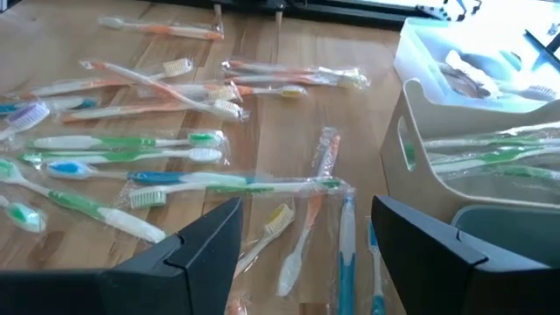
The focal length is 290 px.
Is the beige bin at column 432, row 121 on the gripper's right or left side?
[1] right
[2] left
1
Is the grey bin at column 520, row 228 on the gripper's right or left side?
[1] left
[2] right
2
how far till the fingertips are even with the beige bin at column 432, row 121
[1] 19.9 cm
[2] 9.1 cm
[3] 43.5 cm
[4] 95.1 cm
1
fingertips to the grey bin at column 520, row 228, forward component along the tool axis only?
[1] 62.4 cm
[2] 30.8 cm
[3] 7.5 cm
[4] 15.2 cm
3
